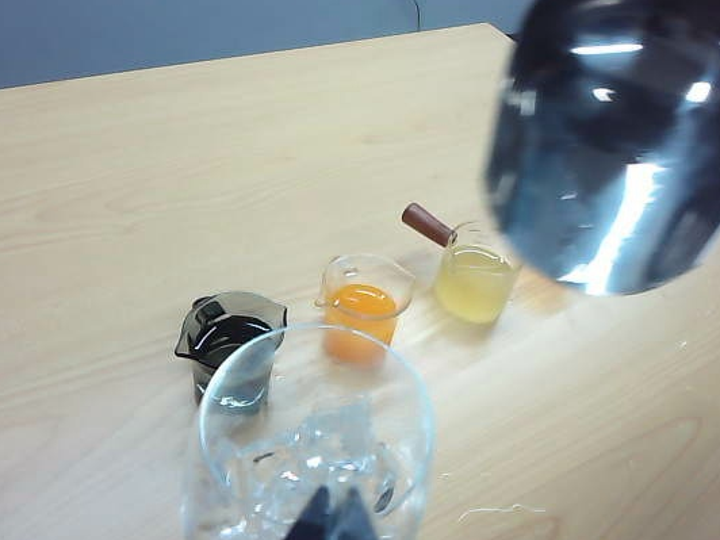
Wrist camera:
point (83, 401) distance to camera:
38.6 centimeters
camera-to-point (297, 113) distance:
65.1 centimeters
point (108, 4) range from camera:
169.8 centimeters
